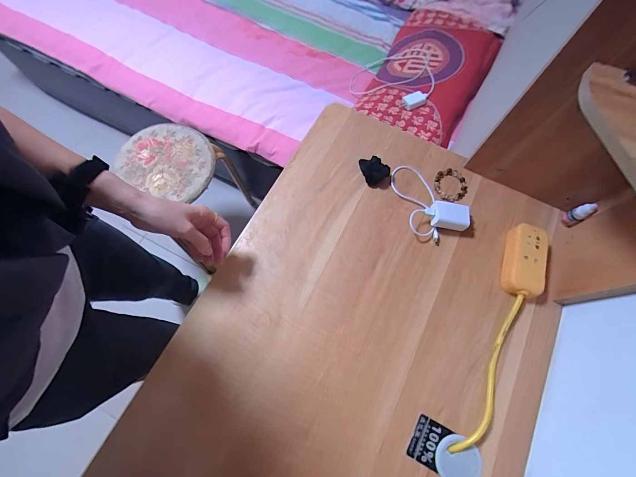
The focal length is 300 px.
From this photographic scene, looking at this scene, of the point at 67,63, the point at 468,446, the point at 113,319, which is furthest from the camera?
the point at 67,63

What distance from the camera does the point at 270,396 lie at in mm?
459

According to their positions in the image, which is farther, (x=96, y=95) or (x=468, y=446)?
(x=96, y=95)

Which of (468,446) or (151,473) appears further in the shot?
(468,446)

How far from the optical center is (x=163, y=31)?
1.261 metres

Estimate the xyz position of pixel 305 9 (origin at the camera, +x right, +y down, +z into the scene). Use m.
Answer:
(-0.051, -0.966, 1.283)

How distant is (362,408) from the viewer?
1.494ft

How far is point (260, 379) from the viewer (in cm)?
46.8

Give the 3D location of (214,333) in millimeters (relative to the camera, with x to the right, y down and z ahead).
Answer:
(-166, 152, 488)

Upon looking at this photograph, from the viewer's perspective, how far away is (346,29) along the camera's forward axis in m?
1.206

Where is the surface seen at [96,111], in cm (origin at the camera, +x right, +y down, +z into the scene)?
(-107.6, -61.7, 147.9)

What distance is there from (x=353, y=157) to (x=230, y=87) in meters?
0.874

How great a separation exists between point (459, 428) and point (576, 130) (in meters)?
0.459

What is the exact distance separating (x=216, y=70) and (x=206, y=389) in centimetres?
122.0

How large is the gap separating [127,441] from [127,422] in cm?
2.3

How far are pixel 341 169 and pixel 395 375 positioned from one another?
376 millimetres

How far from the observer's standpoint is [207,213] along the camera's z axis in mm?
452

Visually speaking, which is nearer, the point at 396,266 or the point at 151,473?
the point at 151,473

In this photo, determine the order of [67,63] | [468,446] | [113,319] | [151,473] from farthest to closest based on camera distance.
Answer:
[67,63] > [113,319] > [468,446] > [151,473]

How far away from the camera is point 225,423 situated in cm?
44.3

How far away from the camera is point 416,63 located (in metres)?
1.057

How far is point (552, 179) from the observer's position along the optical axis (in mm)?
526

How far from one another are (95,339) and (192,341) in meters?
0.160
